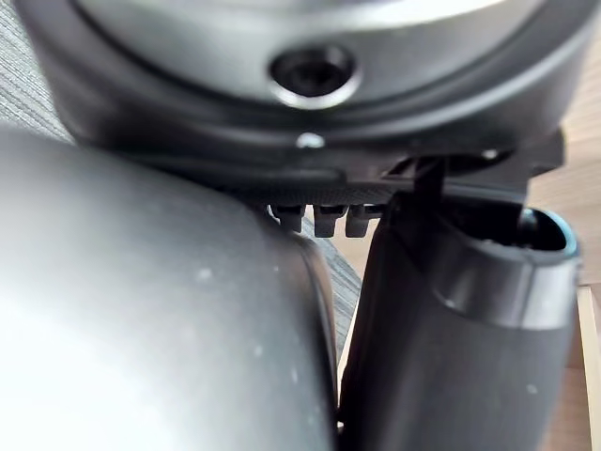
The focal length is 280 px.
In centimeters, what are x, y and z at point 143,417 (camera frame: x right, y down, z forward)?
(-2.3, 2.4, 3.8)

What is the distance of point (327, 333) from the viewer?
7.3cm

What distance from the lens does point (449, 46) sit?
0.137 ft

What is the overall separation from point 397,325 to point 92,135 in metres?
0.07

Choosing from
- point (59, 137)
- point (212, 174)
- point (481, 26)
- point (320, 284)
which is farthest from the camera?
point (59, 137)

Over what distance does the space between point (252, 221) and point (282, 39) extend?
1.49 inches

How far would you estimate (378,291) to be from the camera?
59 mm

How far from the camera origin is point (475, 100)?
4.6cm

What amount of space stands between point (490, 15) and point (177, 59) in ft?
0.15

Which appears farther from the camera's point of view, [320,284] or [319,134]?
[320,284]

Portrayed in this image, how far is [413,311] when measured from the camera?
2.03 inches

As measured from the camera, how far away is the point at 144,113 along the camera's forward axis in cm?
4.9

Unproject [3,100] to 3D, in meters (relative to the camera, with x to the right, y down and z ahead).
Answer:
(-0.430, -0.200, 0.379)

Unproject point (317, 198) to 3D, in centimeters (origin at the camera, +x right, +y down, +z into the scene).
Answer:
(0.2, -1.3, 8.2)

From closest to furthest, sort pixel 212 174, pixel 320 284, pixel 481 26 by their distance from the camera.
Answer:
pixel 481 26, pixel 212 174, pixel 320 284

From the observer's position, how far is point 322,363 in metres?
0.06

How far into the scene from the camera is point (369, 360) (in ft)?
0.20

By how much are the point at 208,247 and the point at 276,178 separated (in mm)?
21

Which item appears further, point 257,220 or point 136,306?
point 257,220

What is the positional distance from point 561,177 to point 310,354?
42.7 cm

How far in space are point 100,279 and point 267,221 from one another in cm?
4.2

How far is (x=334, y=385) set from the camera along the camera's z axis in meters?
0.07

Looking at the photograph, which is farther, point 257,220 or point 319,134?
point 257,220
